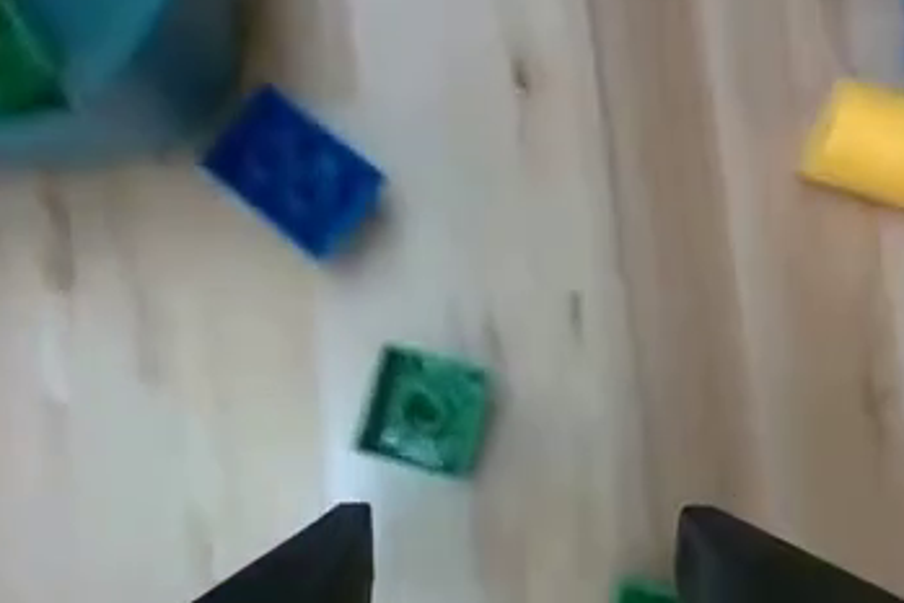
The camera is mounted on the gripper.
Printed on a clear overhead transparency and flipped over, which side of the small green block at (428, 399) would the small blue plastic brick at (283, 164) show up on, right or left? right
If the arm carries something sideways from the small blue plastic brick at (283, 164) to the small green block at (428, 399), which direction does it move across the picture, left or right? right
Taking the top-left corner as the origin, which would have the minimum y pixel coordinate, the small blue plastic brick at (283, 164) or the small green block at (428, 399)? the small blue plastic brick
